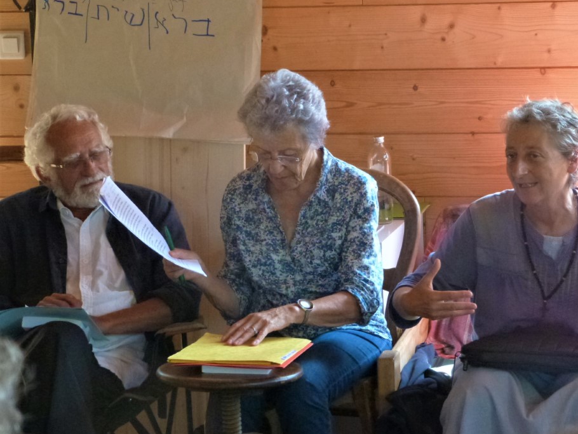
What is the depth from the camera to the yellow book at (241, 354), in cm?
400.0
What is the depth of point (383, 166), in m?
4.896
